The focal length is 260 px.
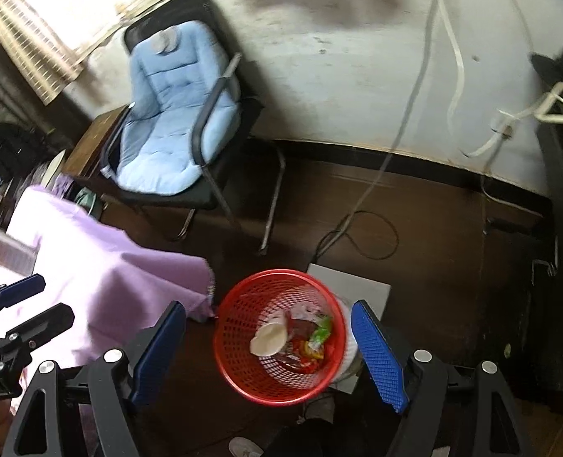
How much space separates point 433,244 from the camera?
849mm

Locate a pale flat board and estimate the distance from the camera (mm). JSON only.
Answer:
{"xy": [352, 282], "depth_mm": 769}

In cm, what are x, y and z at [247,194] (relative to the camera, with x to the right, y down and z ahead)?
(-16.2, -16.4, 120.7)

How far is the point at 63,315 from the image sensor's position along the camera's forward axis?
0.111m

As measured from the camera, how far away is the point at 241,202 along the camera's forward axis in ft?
3.915

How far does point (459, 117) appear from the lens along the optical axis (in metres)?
0.628

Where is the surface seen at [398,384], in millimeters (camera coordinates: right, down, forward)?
(38, 49, 64)

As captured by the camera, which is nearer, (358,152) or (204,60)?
(204,60)

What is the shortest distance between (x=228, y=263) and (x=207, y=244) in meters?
0.159

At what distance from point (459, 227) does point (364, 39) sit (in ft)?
2.477

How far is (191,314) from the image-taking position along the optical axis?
285mm

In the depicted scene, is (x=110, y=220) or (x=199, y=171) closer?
(x=199, y=171)

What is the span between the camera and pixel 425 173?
937 millimetres

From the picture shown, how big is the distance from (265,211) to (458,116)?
87.2cm

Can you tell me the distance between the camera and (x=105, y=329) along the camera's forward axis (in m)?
0.224

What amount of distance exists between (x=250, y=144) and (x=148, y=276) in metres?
1.057

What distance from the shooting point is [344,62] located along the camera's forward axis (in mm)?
647

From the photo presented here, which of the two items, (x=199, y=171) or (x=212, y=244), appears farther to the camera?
(x=212, y=244)
